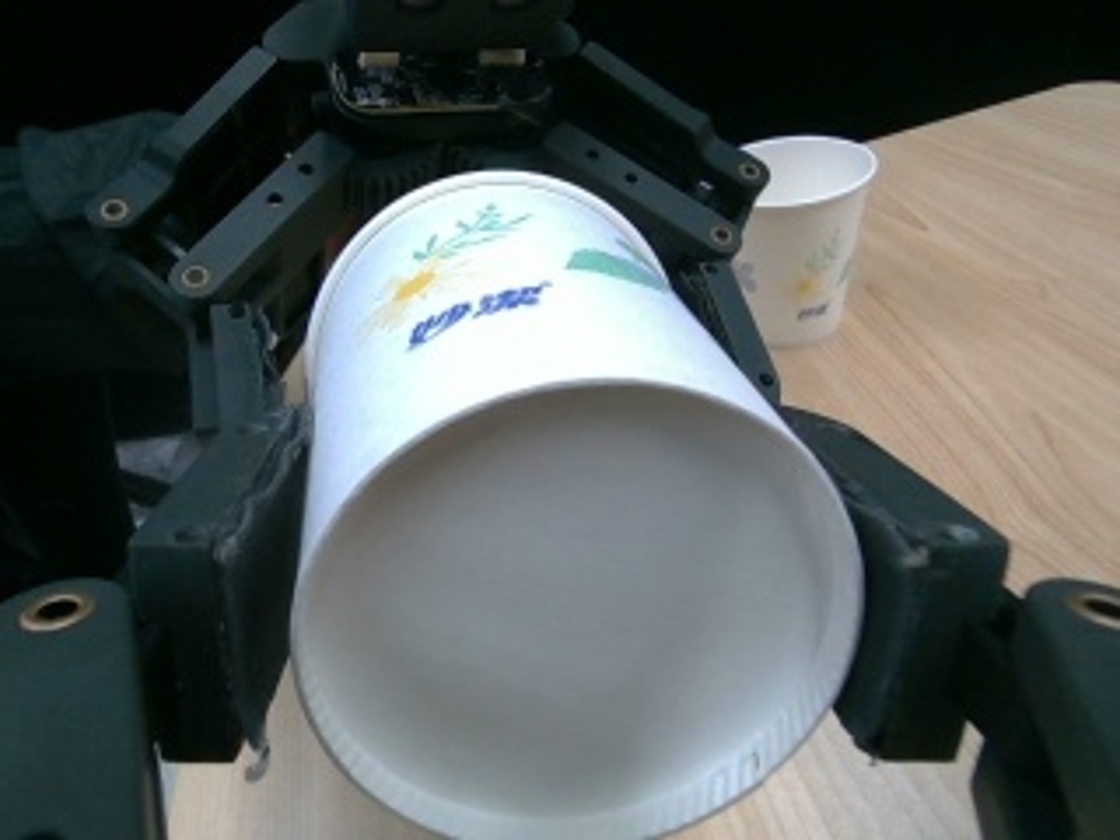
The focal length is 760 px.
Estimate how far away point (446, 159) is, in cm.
17.6
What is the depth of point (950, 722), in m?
0.070
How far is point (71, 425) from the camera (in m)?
0.443
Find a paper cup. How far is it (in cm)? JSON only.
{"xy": [799, 232], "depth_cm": 32.2}
